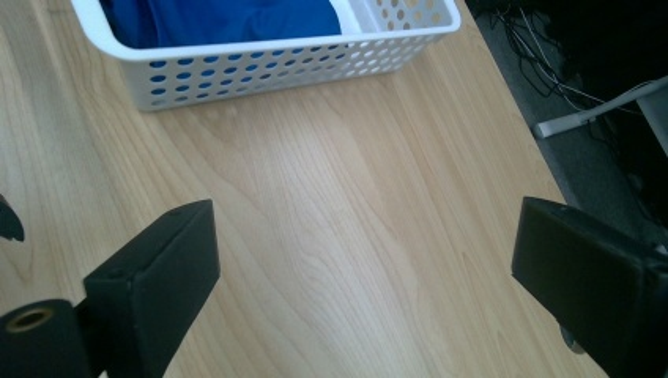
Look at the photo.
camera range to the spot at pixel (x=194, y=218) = 0.071 meters
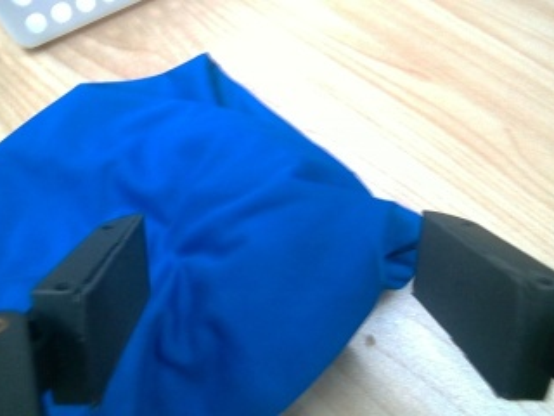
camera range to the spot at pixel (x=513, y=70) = 0.205 meters
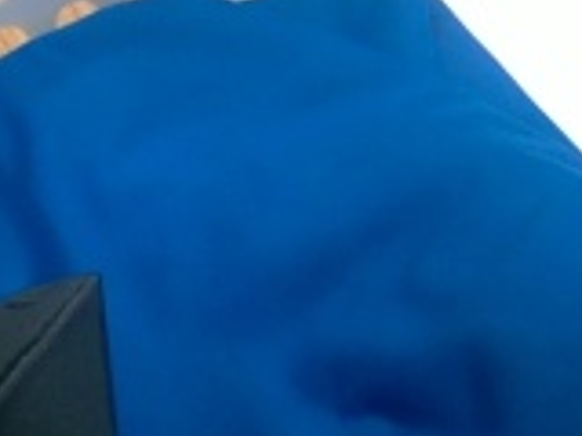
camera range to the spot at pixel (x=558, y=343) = 0.107 meters
